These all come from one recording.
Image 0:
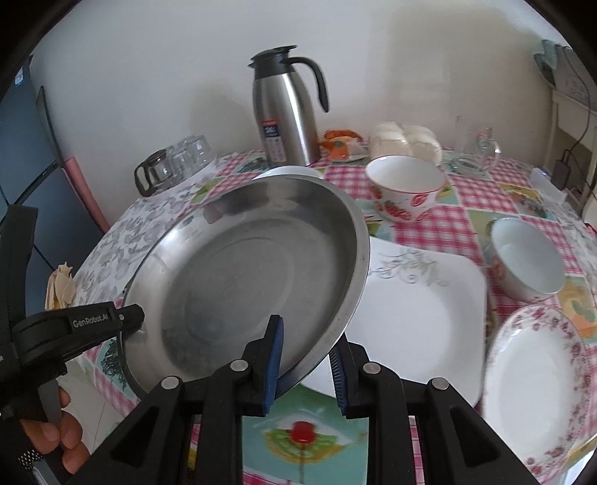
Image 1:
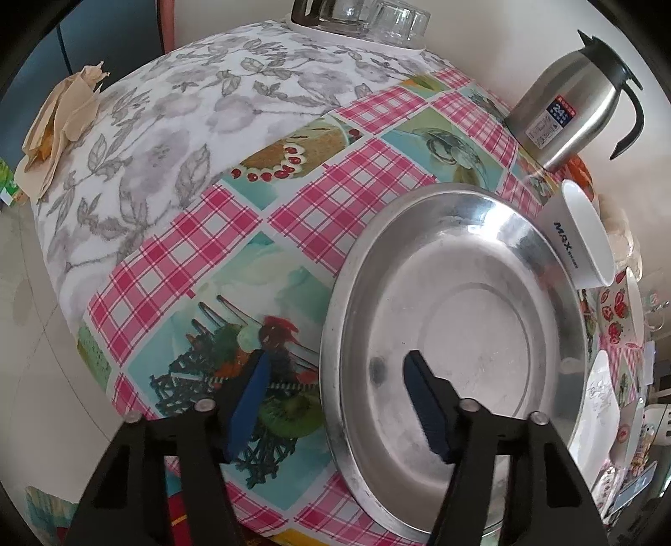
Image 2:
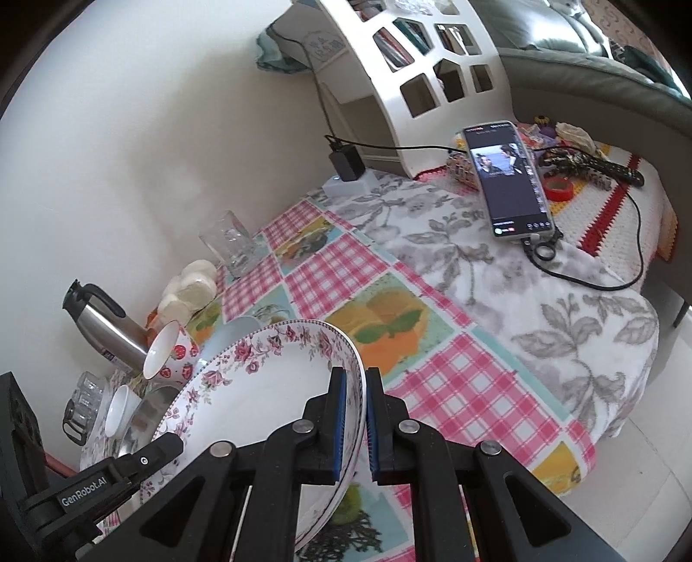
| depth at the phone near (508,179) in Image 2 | 9.4 inches. |
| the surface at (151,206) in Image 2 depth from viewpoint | 19.7 inches. |
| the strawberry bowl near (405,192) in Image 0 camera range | 9.5 inches. |
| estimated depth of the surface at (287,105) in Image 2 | 20.3 inches. |
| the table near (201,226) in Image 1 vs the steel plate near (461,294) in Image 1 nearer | The table. |
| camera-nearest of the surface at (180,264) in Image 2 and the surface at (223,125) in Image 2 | The surface at (223,125) in Image 2. |
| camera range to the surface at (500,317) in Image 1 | 6.5 inches. |
